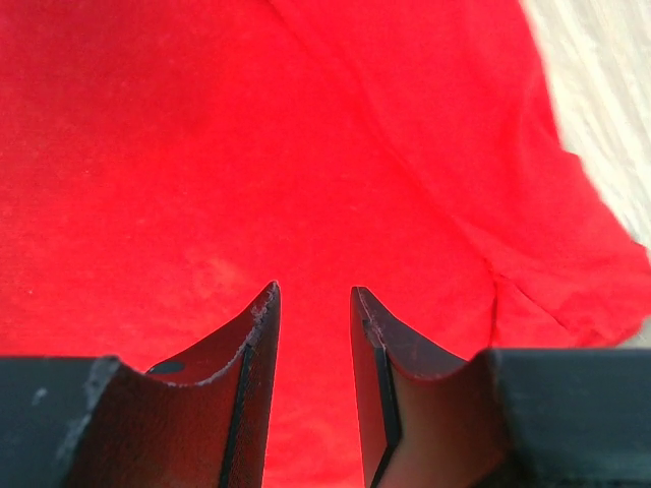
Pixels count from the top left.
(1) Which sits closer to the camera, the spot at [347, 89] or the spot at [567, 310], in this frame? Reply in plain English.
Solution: The nearer one is the spot at [347, 89].
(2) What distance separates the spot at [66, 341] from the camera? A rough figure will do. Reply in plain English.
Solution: About 0.20 metres.
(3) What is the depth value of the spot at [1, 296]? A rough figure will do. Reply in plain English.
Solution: Maybe 0.18 metres.
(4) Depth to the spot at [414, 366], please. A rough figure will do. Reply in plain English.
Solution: The depth is 0.08 metres.
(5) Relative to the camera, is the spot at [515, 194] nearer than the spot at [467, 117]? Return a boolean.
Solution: false
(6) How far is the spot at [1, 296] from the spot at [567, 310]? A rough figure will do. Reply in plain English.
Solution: Around 0.41 metres.
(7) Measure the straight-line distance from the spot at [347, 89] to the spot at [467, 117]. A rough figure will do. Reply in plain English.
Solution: About 0.08 metres.
